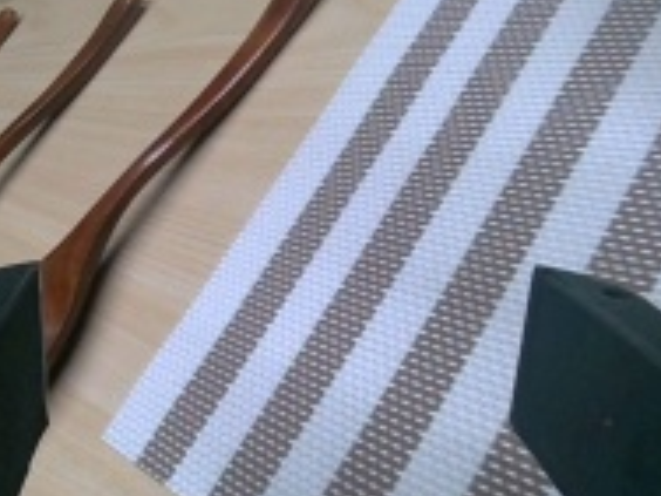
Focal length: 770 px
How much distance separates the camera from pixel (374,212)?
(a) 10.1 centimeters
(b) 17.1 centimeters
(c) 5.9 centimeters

(b)

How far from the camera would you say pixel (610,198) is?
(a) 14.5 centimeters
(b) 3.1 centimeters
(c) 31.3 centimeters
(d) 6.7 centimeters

(a)

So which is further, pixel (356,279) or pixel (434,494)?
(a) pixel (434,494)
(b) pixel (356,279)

(b)

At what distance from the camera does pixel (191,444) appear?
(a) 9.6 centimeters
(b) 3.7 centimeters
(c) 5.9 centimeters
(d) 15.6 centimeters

(d)

